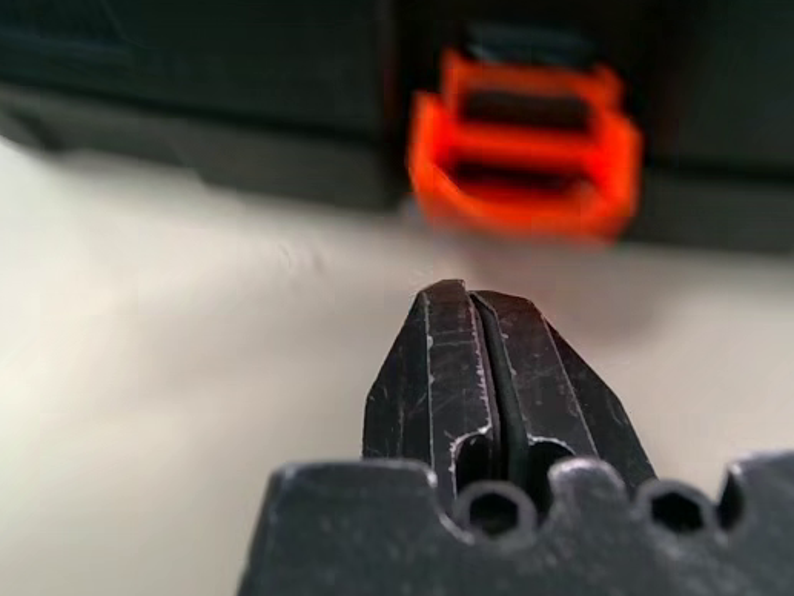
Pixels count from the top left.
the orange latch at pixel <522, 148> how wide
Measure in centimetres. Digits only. 3.2
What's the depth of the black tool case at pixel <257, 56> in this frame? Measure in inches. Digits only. 3.3
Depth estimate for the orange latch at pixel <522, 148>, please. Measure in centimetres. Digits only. 8.7
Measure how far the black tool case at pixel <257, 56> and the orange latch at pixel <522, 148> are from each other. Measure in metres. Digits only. 0.039
